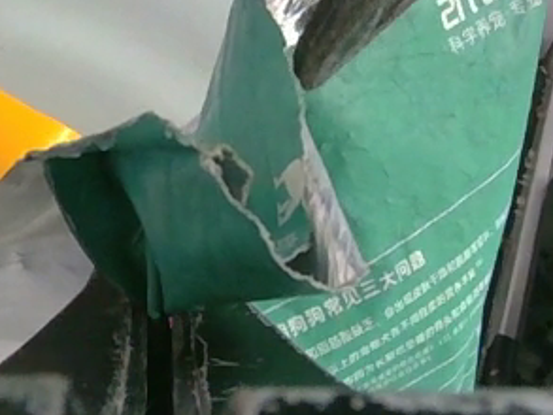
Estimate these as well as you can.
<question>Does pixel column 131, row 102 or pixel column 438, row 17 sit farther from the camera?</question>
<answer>pixel column 131, row 102</answer>
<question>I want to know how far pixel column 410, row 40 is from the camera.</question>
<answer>roughly 0.179 meters</answer>
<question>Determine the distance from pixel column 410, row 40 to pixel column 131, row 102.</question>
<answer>roughly 0.450 meters</answer>
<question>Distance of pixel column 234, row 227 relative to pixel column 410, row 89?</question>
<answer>roughly 0.106 meters</answer>
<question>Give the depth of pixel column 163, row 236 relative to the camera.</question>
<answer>roughly 0.093 meters</answer>
